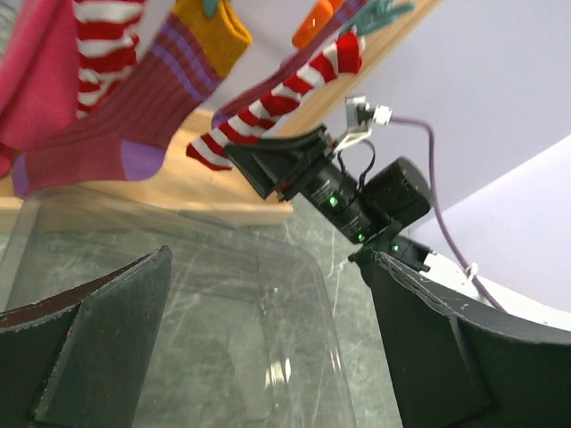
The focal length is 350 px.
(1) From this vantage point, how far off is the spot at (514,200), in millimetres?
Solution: About 945 millimetres
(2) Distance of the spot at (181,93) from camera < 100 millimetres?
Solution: No
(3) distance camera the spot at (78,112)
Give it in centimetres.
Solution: About 35.9 centimetres
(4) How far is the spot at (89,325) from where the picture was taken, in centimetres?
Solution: About 8.8 centimetres
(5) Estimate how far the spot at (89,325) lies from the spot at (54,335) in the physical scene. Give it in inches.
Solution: About 0.5 inches
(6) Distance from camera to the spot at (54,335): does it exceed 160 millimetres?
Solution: No
